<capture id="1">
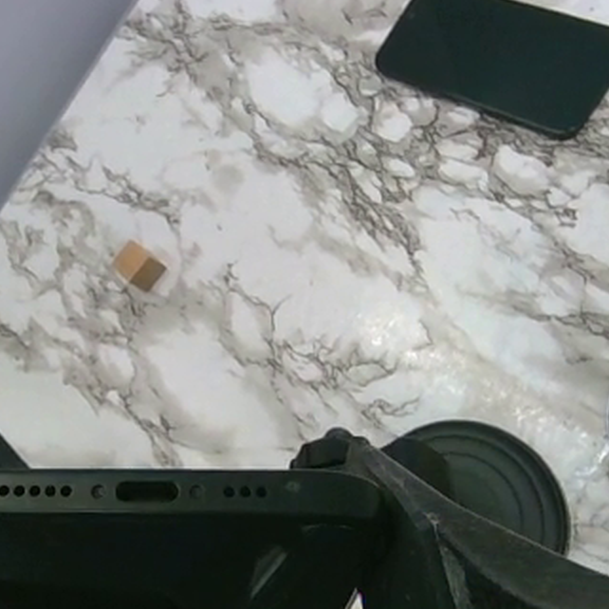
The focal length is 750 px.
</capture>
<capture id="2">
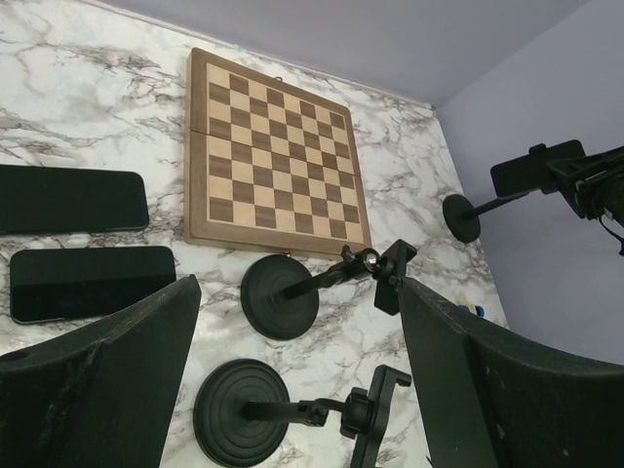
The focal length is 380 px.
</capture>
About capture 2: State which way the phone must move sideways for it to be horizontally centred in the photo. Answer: right
